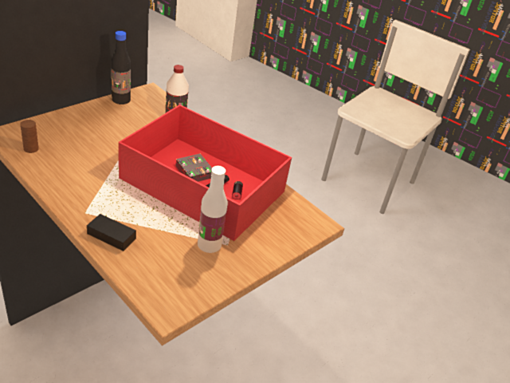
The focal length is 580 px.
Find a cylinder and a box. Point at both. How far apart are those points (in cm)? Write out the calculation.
Cylinder: at (29, 136), depth ≈ 157.7 cm
Box: at (111, 232), depth ≈ 137.5 cm
Gap in the image plane ≈ 36.9 cm
Depth gap = 157.7 − 137.5 = 20.2 cm
Total distance = √(gap in the image plane² + depth gap²) = √(36.9² + 20.2²) = 42.1 cm
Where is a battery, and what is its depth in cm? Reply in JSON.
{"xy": [237, 190], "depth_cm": 156.5}
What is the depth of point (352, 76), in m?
3.88
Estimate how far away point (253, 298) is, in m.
2.55
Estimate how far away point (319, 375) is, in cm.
228.9
